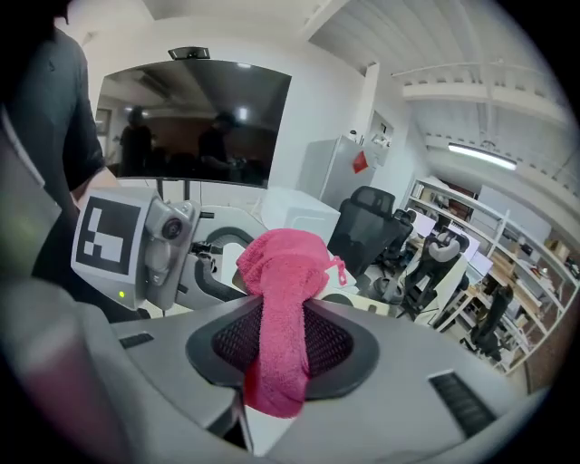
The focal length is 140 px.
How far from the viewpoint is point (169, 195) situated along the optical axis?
1019 mm

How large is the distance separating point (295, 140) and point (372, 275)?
84.64 inches

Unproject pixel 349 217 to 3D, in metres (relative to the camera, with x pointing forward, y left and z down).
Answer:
(1.050, -0.517, -0.108)

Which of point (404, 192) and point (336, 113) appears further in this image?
point (404, 192)

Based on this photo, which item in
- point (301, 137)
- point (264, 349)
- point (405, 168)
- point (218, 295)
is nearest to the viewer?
point (264, 349)

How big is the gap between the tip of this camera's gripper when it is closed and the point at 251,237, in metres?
0.059

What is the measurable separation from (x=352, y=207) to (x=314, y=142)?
0.754m

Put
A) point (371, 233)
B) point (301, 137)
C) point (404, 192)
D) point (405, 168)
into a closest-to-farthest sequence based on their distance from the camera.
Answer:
point (371, 233) < point (301, 137) < point (405, 168) < point (404, 192)

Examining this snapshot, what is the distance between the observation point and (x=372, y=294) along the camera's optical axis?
0.313m

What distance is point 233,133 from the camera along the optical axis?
619mm

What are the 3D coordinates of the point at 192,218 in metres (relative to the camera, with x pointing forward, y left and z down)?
(0.112, 0.086, -0.011)

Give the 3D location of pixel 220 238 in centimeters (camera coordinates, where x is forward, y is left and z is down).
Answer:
(13.3, 6.7, 0.9)

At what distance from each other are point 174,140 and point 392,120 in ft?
7.445

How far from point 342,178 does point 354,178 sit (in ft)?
0.429

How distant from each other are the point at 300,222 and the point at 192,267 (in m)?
0.525

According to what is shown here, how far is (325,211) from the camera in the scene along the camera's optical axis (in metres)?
0.627

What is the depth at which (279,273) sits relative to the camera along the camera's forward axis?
0.100 meters

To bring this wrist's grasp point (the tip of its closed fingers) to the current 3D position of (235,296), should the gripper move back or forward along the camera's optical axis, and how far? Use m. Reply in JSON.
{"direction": "forward", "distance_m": 0.022}

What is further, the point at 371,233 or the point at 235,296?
the point at 371,233

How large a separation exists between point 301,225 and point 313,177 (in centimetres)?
80.9

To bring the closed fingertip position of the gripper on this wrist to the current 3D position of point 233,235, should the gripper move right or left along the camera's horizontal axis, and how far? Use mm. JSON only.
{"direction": "left", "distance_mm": 46}

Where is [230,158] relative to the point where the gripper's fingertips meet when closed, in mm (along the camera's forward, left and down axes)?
(575, 299, -455)

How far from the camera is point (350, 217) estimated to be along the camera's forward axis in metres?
1.044

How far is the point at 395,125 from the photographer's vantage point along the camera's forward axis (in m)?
1.239

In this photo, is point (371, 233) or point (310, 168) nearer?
point (371, 233)

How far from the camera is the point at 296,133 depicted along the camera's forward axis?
1.266 meters

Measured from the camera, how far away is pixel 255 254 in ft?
0.398
